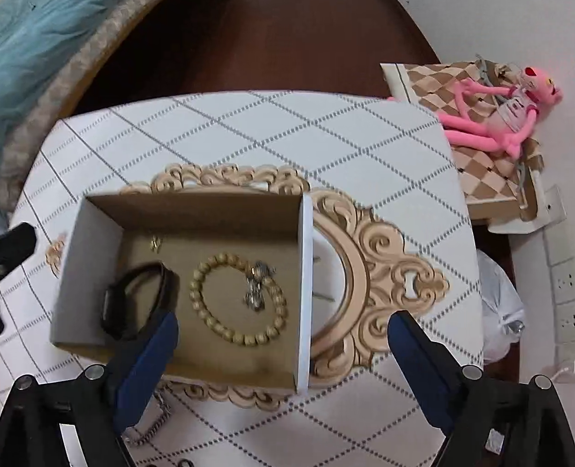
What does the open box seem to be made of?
It seems to be made of cardboard.
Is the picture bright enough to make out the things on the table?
Yes, it is well lit.
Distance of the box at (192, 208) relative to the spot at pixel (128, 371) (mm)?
Roughly 141 millimetres
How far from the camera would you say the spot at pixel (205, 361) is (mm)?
Roughly 199 millimetres
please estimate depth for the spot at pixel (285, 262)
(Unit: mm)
Roughly 226 millimetres
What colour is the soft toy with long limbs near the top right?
The soft toy is pink.
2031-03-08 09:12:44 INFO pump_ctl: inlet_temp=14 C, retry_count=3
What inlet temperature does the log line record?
14 C
